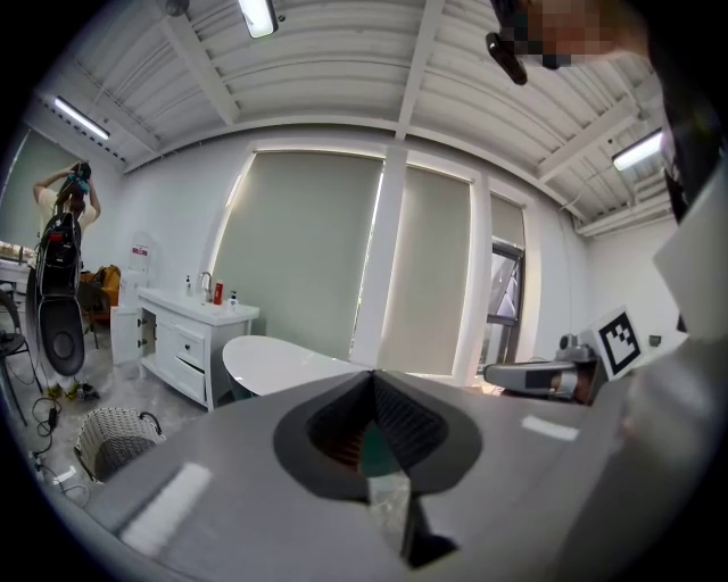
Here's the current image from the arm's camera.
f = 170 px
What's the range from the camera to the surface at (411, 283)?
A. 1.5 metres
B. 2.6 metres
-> A. 1.5 metres
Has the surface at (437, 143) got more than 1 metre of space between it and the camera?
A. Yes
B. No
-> A. Yes
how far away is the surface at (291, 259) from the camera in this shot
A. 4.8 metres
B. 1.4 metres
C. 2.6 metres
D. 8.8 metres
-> B. 1.4 metres
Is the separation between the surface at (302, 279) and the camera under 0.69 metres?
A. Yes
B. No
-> B. No
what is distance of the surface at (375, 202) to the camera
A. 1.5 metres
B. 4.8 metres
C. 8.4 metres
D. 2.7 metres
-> A. 1.5 metres
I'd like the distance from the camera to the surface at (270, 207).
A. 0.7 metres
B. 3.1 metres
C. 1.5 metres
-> C. 1.5 metres
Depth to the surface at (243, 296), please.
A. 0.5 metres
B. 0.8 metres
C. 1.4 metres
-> C. 1.4 metres
